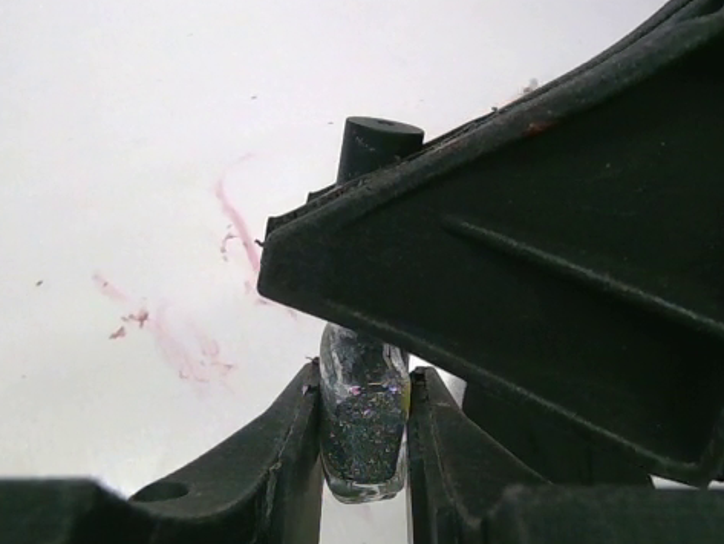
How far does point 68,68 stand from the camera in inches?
17.40

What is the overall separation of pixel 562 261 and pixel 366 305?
35mm

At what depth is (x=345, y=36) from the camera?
51.3 cm

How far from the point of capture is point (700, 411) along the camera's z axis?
83 mm

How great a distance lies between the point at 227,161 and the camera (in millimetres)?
432

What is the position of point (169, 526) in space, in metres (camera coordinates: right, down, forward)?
(-0.014, 0.019, 0.045)

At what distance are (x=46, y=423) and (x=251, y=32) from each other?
12.91 inches

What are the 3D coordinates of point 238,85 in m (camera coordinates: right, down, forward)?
(-0.093, -0.140, 0.465)

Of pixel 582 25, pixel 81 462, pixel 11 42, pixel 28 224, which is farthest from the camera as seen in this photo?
pixel 582 25

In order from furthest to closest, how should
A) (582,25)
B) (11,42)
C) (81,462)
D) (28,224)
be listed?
(582,25) > (11,42) > (28,224) > (81,462)

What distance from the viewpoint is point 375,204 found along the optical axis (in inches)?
3.85

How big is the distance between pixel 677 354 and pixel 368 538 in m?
0.286

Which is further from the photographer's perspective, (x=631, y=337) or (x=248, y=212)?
(x=248, y=212)

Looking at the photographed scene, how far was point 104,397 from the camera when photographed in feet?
1.126

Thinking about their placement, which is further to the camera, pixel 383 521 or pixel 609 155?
pixel 383 521

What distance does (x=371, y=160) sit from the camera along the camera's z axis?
109 millimetres

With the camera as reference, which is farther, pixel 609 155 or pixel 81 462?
pixel 81 462

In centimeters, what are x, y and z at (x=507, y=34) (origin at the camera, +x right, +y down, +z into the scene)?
(13.5, -22.0, 55.9)

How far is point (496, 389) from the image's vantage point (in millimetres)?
98

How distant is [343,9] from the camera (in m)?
0.527

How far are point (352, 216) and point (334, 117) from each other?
386 mm
